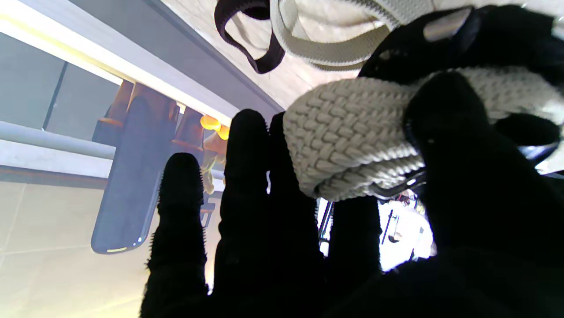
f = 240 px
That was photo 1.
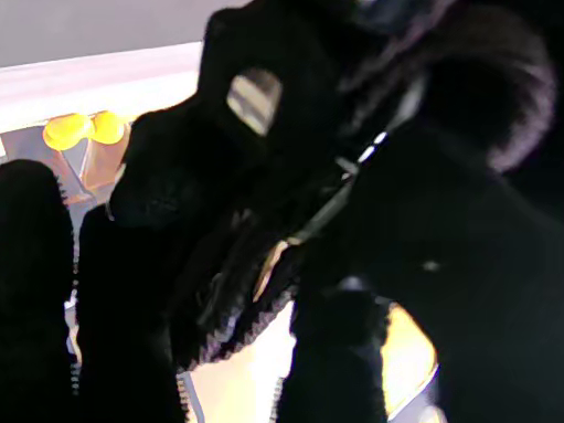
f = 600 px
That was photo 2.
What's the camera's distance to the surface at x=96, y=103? ~535 mm.
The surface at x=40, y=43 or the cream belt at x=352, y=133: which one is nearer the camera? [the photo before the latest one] The cream belt at x=352, y=133.
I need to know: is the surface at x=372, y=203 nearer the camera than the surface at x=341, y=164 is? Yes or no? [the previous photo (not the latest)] No.
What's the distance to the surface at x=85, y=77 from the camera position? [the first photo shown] ~305 mm.
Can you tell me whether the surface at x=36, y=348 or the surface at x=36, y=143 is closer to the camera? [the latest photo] The surface at x=36, y=348.
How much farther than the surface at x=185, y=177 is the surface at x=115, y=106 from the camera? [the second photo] ~440 mm.
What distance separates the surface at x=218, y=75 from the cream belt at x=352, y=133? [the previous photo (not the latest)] ~486 mm.
